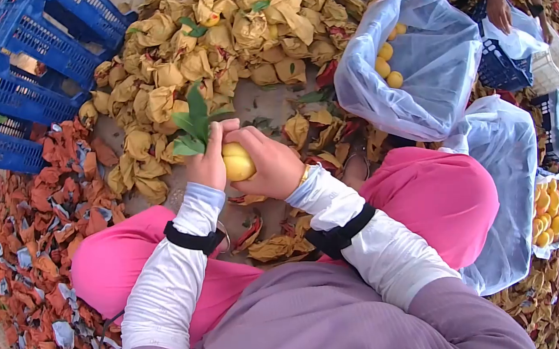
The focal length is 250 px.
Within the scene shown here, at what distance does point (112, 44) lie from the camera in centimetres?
72.1

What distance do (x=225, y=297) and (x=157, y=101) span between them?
0.50m

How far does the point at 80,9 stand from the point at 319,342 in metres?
0.99

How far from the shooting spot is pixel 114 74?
69.9 centimetres

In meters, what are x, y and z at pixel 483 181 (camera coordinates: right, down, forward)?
(0.305, 0.013, 0.283)

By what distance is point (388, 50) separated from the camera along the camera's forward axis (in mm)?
693

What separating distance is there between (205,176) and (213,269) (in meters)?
0.23

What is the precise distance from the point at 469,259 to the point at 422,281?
5.60 inches

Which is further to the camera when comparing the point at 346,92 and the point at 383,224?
the point at 346,92

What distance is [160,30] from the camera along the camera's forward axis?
56.3 centimetres

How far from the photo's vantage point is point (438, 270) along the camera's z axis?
26.0 cm

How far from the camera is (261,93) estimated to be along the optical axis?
0.77m

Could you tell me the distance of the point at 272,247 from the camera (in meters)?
0.69

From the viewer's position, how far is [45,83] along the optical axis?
0.71 metres

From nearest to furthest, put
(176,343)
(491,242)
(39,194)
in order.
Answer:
(176,343) < (491,242) < (39,194)

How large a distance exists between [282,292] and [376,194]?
0.30m

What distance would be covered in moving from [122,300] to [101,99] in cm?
69.6

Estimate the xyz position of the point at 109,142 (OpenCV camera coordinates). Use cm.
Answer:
(-60.0, -11.1, 74.2)

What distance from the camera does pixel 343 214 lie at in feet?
1.10

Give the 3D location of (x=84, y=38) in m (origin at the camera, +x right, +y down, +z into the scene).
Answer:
(-0.863, -0.615, 0.752)

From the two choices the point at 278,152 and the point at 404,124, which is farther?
the point at 404,124

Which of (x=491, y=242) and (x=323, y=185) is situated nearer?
(x=323, y=185)

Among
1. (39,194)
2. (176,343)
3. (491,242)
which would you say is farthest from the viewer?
(39,194)
